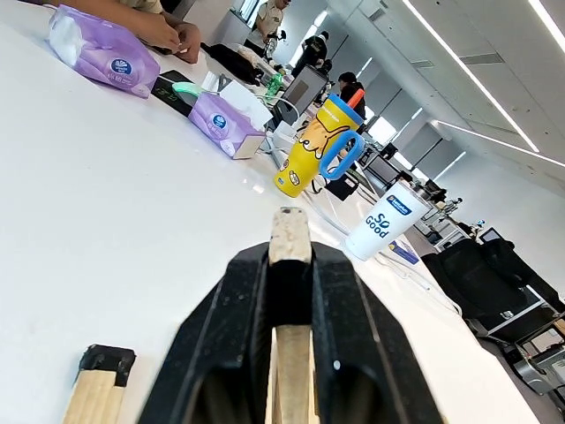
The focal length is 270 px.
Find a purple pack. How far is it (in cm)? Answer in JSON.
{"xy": [94, 46], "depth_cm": 37.3}
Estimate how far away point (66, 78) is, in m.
0.352
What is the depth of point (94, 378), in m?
0.137
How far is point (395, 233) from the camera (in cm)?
53.5
